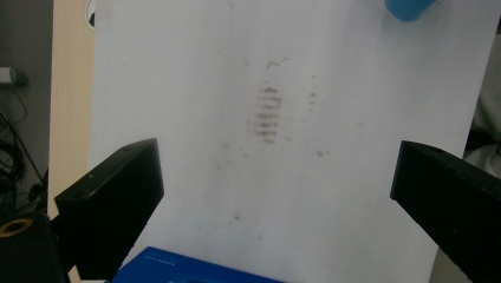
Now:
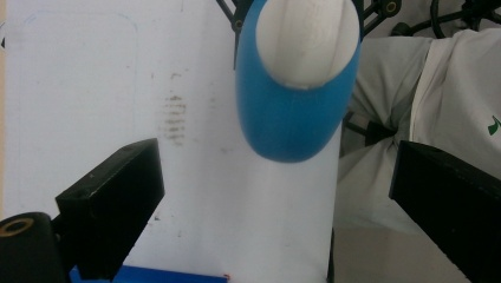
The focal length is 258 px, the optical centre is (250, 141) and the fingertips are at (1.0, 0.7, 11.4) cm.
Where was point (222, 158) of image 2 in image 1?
[317, 161]
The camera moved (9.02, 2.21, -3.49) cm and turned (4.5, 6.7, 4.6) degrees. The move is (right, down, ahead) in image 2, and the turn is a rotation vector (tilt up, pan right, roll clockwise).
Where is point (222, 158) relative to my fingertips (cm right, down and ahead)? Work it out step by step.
Same point in image 1: (317, 161)
Lens distortion: small
Corrected for the turn = (317, 161) rotated by (-4.5, -6.7, -4.6) degrees = (288, 177)
Disparity in x = 288 − 222 = 66 px
Pixels from centre = 288 − 250 = 38 px
Depth = (focal length × move right − pixels from centre × move ahead) / disparity = (258 × 9.02 − 38 × (-3.49)) / 66 = (2327.16 − (-132.62)) / 66 = 2459.78 / 66 = 37.3 cm
Right of the camera = (x − centre x) × depth / focal length = (222 − 250) × 37.3 / 258 = -4.0 cm
Down from the camera = (y − centre y) × depth / focal length = (158 − 141) × 37.3 / 258 = 2.5 cm
Offset = (right, down, depth) − fingertips = (-4.0, 2.5, 37.3) − (1.0, 0.7, 11.4) = (-5.0, 1.8, 25.9) cm
Would closing now pinch that exact spot? no
